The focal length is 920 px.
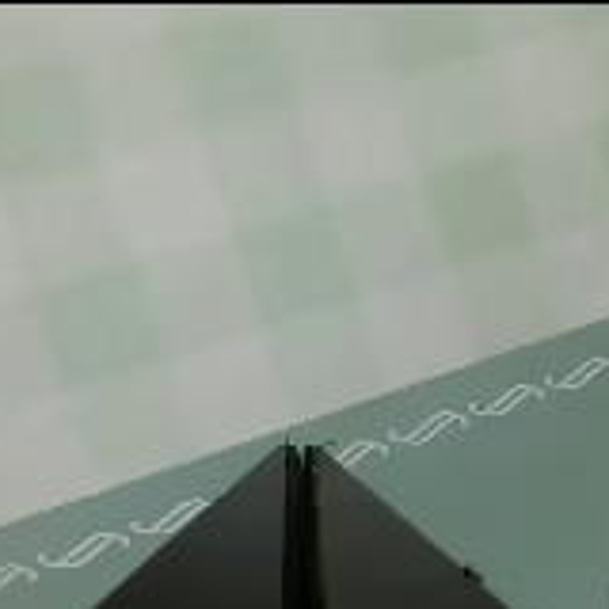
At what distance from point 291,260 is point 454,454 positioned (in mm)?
100

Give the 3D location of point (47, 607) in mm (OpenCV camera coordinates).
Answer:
(-92, 109, 325)

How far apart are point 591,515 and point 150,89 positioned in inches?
9.51

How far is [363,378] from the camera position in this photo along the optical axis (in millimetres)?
352

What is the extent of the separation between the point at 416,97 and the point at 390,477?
0.490 feet

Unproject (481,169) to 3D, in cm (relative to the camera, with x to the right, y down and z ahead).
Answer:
(7.0, -5.4, 36.5)

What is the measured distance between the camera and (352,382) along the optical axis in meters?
0.35

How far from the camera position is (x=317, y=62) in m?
0.35

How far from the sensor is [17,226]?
329 mm

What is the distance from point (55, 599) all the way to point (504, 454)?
179mm

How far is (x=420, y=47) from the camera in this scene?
14.29 inches

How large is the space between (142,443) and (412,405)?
104 mm

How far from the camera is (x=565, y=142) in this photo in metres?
0.37

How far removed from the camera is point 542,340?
368mm

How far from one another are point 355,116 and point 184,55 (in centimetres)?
6.8

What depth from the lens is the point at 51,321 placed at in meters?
0.33

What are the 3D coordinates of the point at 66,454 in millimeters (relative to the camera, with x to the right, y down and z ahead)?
(-86, 54, 329)

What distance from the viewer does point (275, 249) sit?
34.7 cm
